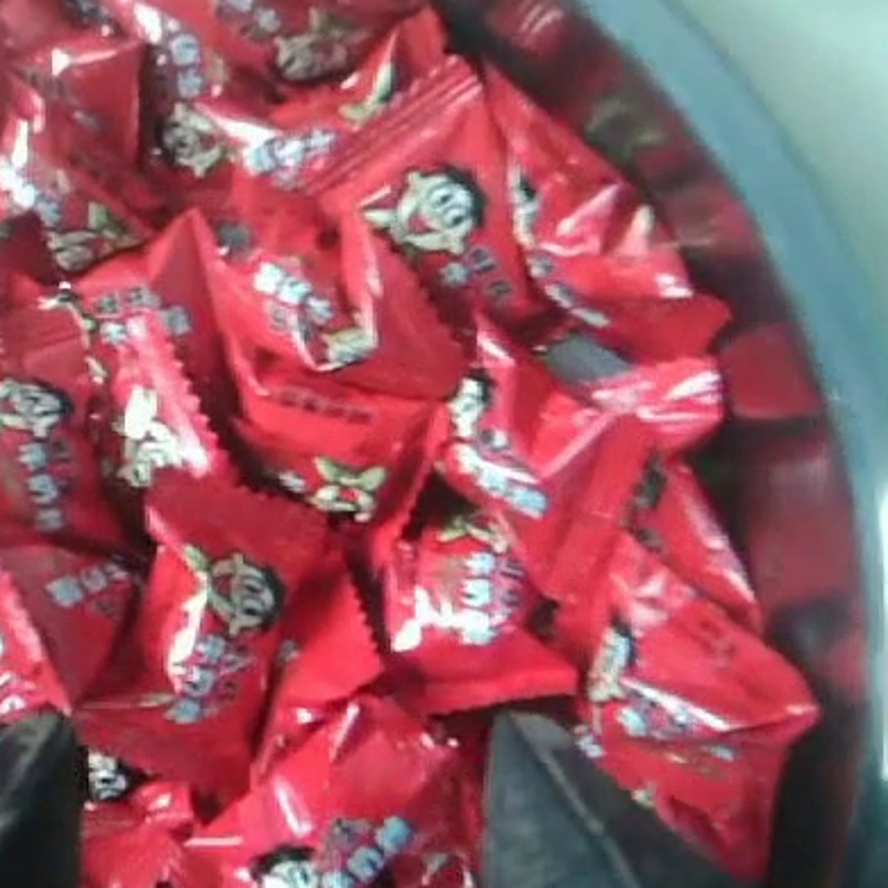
the bowl at [809, 475] lateral side: Right
gripper-frame vertical shift to the bowl at [809, 475]: Up by 1 inch
